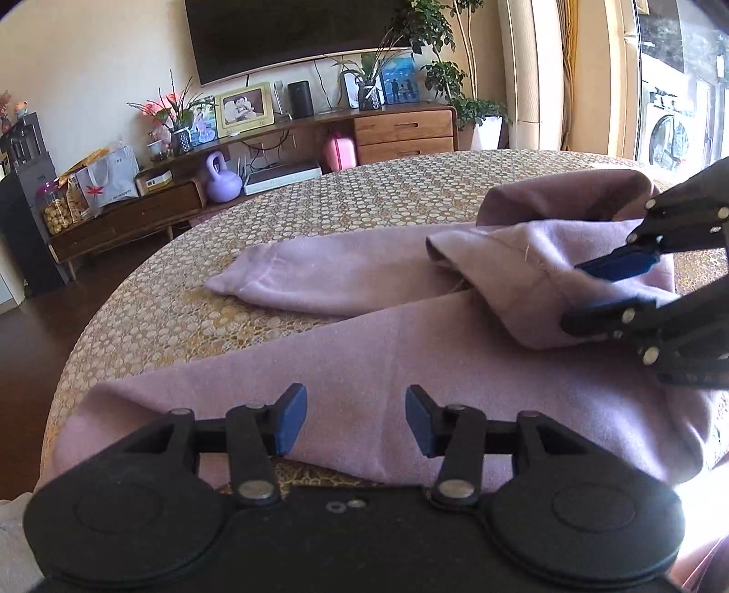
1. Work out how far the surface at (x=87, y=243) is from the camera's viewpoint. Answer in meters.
1.46 m
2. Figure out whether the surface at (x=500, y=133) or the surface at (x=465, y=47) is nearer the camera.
the surface at (x=465, y=47)
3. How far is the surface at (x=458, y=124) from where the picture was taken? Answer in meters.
1.48 m
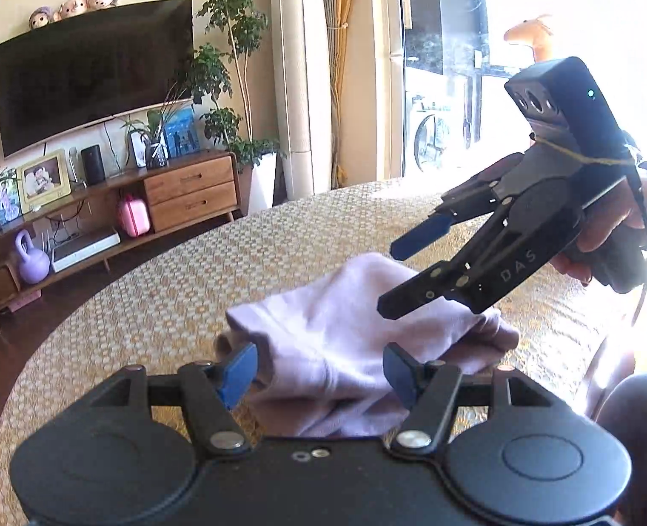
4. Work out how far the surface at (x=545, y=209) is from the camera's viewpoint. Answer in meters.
0.12 m
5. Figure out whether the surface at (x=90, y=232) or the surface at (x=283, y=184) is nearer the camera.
the surface at (x=90, y=232)
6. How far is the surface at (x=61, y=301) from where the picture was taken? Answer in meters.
1.19 m
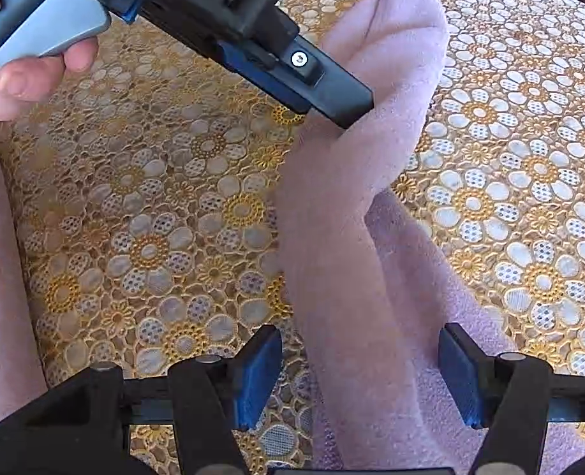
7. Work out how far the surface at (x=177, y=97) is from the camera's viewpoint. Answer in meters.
0.26 m
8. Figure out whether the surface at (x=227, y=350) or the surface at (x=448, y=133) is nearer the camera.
the surface at (x=227, y=350)
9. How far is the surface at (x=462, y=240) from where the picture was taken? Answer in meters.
0.19 m
